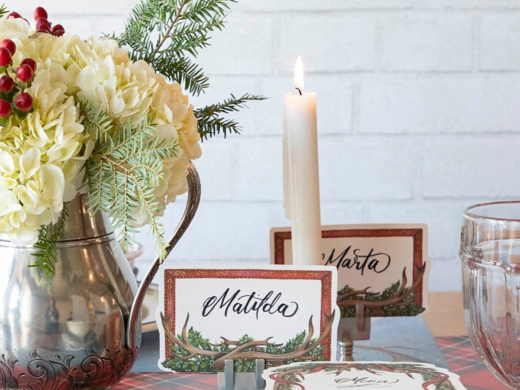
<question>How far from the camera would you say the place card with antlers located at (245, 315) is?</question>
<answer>36.1 in</answer>
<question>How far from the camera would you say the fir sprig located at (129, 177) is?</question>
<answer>33.4 in</answer>
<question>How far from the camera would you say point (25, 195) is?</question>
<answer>33.0 in</answer>
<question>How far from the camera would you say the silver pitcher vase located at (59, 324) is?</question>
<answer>35.5 in</answer>
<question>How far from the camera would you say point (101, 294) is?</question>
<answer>35.9 in</answer>
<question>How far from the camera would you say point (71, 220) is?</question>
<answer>35.5 in</answer>
